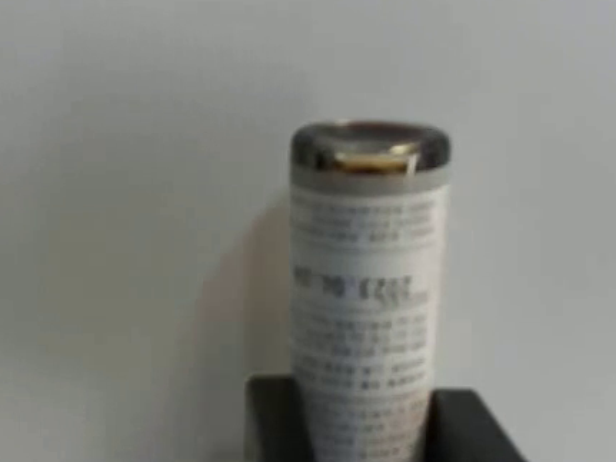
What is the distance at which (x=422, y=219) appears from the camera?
152mm

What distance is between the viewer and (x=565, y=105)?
178 mm

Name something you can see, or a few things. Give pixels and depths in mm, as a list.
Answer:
- bottle (368, 305): 153 mm

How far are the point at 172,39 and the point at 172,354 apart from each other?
56 mm

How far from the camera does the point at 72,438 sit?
194mm

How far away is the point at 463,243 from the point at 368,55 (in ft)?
0.118

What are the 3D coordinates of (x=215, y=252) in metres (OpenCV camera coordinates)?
(-0.016, 0.004, 0.184)

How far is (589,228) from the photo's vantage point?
18.3 centimetres

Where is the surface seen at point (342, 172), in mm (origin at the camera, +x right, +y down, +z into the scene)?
(4, -8, 150)

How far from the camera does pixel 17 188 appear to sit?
18.1cm

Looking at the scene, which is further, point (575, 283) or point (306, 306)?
point (575, 283)

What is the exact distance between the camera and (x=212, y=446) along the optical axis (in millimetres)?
194

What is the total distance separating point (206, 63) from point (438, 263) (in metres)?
0.052

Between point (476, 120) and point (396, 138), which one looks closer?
point (396, 138)

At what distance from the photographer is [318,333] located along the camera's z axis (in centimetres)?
15.7

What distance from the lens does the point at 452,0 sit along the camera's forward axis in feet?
0.570

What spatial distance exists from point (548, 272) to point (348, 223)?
0.163 feet
